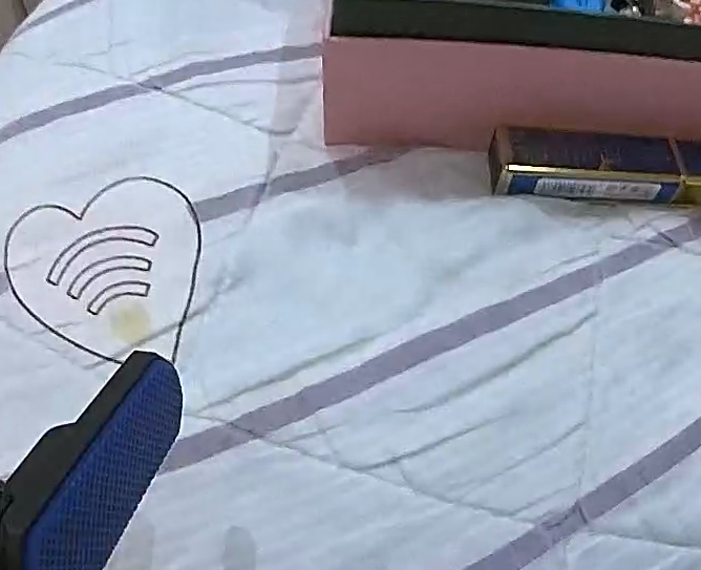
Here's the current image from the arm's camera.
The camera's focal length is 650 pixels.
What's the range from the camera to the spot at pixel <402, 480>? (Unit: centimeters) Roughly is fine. 16 cm
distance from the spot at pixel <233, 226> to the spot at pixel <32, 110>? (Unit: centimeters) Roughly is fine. 10 cm
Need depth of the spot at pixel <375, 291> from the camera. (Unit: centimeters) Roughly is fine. 19 cm
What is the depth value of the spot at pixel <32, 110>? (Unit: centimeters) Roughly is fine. 21 cm
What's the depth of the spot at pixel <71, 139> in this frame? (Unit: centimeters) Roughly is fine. 21 cm
